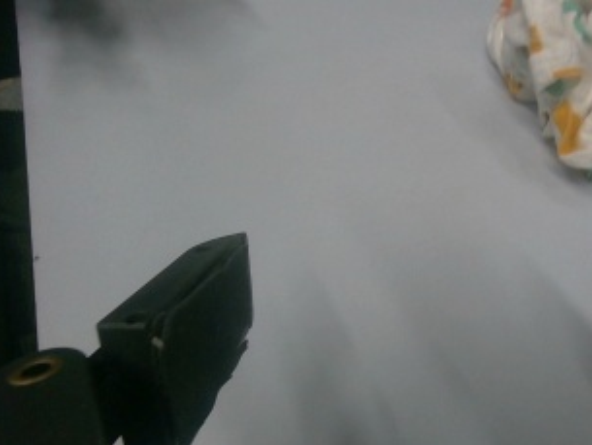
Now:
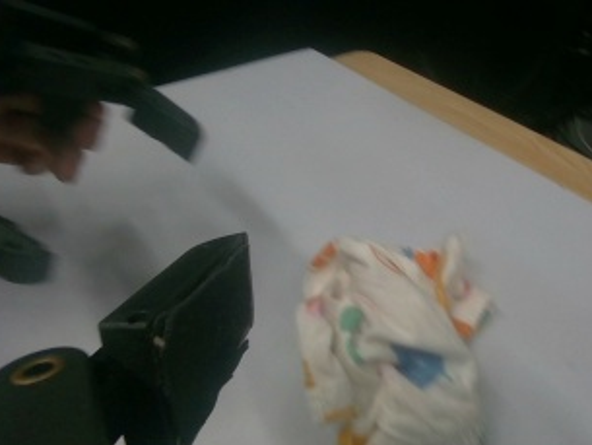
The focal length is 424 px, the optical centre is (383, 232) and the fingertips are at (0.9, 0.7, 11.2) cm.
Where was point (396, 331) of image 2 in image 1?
out of view
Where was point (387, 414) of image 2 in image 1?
out of view
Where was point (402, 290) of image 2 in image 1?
out of view
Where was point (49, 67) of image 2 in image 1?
out of view
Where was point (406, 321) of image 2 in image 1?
out of view
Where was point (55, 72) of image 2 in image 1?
out of view
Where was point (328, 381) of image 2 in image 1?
[560, 42]
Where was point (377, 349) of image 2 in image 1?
out of view
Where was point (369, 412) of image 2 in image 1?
[590, 90]
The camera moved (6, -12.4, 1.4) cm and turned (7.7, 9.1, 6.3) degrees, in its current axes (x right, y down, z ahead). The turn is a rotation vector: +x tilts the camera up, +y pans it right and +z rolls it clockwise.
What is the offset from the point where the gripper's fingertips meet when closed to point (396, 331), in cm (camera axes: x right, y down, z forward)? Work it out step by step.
Match in image 1: out of view, so can't triangulate
Depth ≈ 19.2 cm
Right of the camera = (x - centre x) * depth / focal length = (396 - 383) * 19.2 / 424 = 0.6 cm
Down from the camera = (y - centre y) * depth / focal length = (331 - 232) * 19.2 / 424 = 4.5 cm
Offset = (right, down, depth) - fingertips = (0.6, 4.5, 19.2) - (0.9, 0.7, 11.2) = (-0.3, 3.8, 8.0) cm
Between the fingers? no
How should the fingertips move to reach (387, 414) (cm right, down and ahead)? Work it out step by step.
Match in image 1: out of view, so can't triangulate
Depth ≈ 18.5 cm
Right of the camera = (x - centre x) * depth / focal length = (387 - 383) * 18.5 / 424 = 0.2 cm
Down from the camera = (y - centre y) * depth / focal length = (414 - 232) * 18.5 / 424 = 7.9 cm
Offset = (right, down, depth) - fingertips = (0.2, 7.9, 18.5) - (0.9, 0.7, 11.2) = (-0.7, 7.2, 7.3) cm
Between the fingers? no
